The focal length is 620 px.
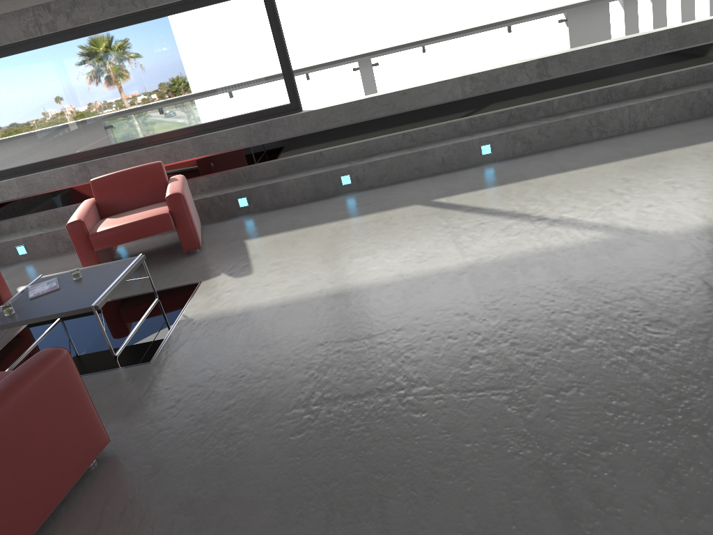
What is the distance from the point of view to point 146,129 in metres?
7.65

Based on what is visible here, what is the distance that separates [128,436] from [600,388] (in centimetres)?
255

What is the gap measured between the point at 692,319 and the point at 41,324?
512cm

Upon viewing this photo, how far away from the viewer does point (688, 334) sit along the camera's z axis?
320 centimetres

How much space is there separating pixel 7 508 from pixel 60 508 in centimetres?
37

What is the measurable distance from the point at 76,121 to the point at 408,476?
22.0ft

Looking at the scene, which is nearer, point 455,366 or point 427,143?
point 455,366

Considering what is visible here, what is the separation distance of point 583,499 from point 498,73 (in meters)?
5.76

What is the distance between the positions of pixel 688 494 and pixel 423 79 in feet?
26.8

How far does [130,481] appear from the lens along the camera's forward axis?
311 cm

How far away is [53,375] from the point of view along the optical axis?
306 centimetres

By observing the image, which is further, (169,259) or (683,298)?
(169,259)

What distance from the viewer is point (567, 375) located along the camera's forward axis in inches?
122

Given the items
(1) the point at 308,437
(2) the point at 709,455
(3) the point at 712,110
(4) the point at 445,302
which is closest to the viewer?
(2) the point at 709,455

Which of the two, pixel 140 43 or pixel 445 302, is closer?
pixel 445 302

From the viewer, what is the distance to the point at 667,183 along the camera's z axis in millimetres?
5251

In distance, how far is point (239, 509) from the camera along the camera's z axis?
2750 mm

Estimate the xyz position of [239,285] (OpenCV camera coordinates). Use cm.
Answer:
(-101, 16, 529)

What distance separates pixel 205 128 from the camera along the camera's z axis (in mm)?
7575

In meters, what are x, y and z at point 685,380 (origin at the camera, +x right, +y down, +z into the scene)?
(1.53, 0.52, 2.88)

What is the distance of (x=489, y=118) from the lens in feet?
24.1

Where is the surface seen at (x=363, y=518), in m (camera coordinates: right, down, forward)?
(0.03, 1.03, 2.54)

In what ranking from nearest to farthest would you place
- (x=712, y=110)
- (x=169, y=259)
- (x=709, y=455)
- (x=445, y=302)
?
(x=709, y=455) < (x=445, y=302) < (x=169, y=259) < (x=712, y=110)
